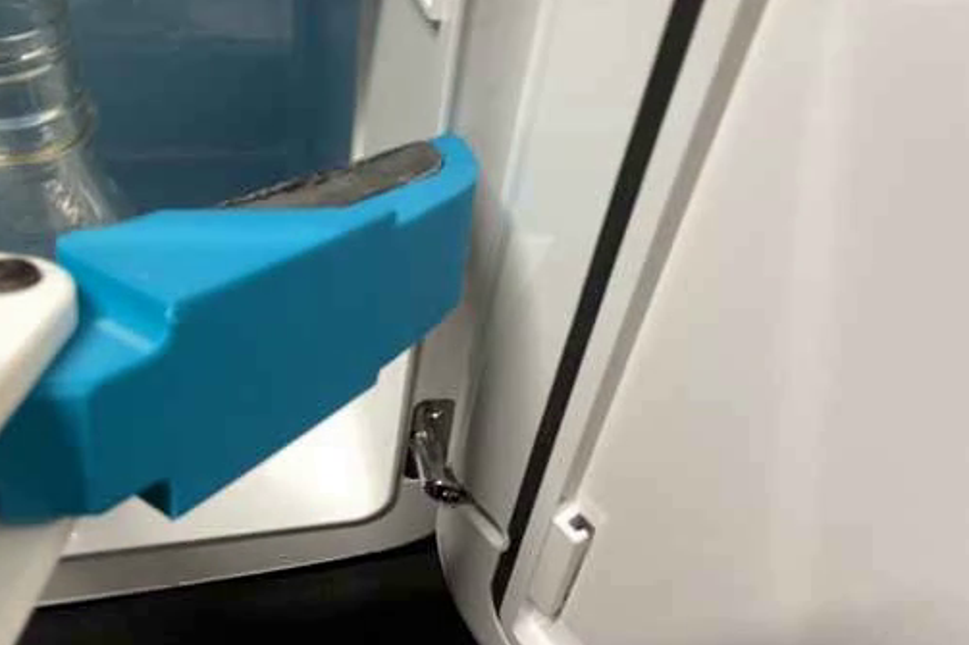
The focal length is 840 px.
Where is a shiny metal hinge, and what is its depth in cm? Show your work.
Location: (434, 414)
Opposite edges: (427, 402), (442, 503)
Span in the image = sqrt((442 - 427)**2 + (503 - 402)**2) = 102 px
True span ~ 2.8 cm
Distance = focal length * true span / span in the image = 840 * 2.8 / 102 = 23.1 cm
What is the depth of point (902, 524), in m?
0.133
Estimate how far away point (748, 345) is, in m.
0.146
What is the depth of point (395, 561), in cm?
27.9
